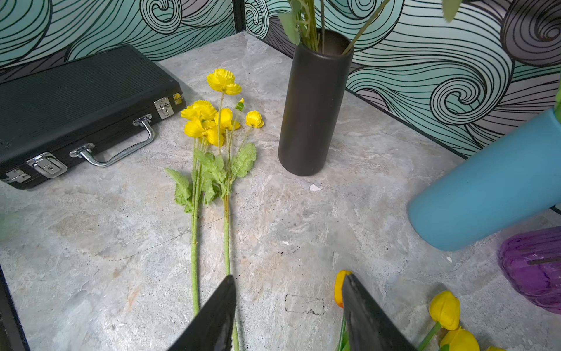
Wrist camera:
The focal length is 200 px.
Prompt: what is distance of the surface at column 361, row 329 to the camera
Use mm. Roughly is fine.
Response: 73 millimeters

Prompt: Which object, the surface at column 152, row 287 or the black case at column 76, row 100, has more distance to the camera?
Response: The black case at column 76, row 100

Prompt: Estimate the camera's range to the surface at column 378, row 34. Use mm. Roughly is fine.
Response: 486 millimeters

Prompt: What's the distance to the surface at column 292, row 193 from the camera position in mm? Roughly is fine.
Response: 374 millimeters

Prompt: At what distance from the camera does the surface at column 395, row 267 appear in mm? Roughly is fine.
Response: 319 millimeters

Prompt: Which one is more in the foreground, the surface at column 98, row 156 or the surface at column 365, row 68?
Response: The surface at column 98, row 156

